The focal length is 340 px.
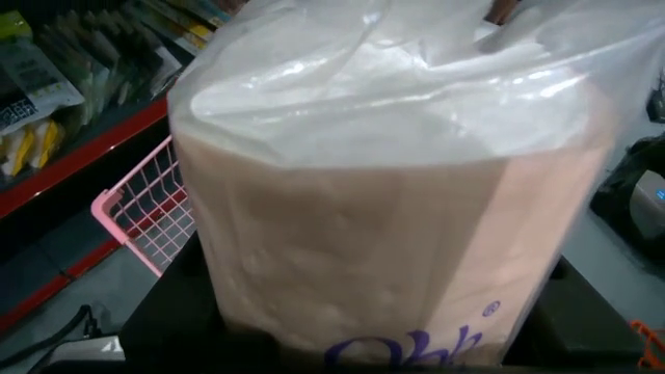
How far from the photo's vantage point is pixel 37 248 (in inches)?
39.05

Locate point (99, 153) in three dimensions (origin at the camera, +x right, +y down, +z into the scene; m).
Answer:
(-0.516, -0.078, 0.757)

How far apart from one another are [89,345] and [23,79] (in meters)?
0.61

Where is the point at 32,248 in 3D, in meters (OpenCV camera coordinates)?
(-0.868, 0.177, 0.989)

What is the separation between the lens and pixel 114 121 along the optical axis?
0.75 m

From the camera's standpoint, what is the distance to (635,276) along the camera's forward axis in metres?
1.42

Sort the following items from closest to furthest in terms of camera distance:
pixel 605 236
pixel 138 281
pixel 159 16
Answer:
pixel 159 16 < pixel 138 281 < pixel 605 236

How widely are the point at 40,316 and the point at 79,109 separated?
73.0 centimetres

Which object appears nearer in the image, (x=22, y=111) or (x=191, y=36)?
(x=22, y=111)

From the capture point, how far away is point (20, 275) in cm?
97.0

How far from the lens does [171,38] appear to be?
83.1 cm

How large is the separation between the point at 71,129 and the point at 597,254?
1.86 meters

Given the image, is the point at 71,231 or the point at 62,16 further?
the point at 71,231

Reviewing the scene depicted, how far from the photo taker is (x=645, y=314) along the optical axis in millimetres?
1378

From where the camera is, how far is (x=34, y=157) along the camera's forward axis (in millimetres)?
681

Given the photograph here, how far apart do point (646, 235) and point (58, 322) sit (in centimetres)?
217.1

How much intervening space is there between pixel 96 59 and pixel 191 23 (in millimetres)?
239

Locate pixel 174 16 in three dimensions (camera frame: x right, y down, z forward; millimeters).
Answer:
(-391, -430, 845)

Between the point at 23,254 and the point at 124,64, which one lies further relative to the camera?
the point at 23,254

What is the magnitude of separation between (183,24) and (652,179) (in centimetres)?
180.4

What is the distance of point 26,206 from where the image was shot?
72.5 cm

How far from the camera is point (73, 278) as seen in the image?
1.04 m

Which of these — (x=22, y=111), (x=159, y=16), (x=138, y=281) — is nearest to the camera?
(x=22, y=111)
